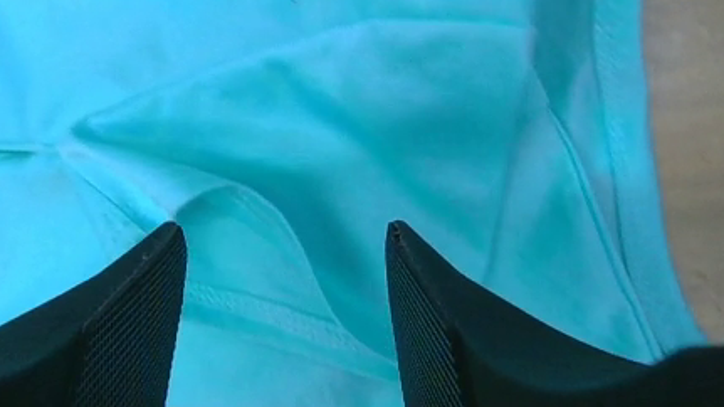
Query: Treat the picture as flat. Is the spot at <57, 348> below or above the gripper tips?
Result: below
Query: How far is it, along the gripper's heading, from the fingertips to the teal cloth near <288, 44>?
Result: 3.7 inches
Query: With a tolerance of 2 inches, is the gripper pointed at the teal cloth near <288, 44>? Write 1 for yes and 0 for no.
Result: 1
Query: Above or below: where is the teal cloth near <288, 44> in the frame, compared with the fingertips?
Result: above
